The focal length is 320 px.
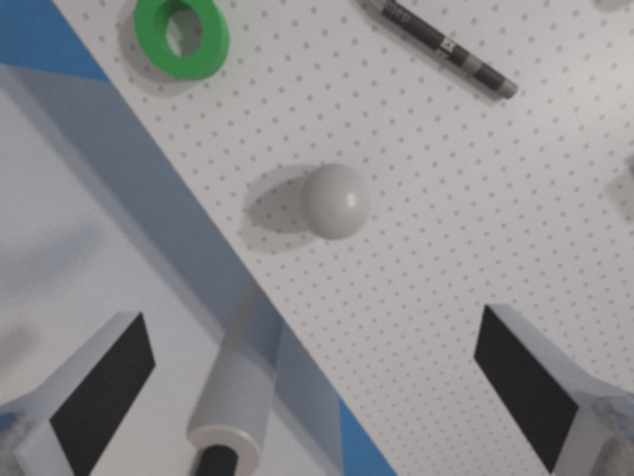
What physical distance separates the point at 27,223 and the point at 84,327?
11.0 cm

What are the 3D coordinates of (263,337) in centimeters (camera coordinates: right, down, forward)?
(-8.0, 14.9, 47.3)

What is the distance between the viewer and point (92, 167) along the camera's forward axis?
1.330ft

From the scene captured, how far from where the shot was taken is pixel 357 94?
0.24 m

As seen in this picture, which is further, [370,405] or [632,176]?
[370,405]

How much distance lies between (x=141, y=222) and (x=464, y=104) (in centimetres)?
41.5

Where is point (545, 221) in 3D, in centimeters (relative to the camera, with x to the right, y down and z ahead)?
(19.4, -1.4, 26.9)

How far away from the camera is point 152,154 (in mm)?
554

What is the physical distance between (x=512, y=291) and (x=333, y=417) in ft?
1.80

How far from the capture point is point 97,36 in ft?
0.73

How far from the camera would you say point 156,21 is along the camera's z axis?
0.21 meters

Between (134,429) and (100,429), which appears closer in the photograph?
(100,429)

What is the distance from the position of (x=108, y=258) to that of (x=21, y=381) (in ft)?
0.49

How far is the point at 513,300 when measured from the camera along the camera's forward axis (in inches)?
11.66

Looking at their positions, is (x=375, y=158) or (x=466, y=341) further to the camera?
(x=466, y=341)

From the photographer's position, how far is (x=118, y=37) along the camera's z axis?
0.736ft

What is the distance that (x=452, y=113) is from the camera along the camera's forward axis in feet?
0.79
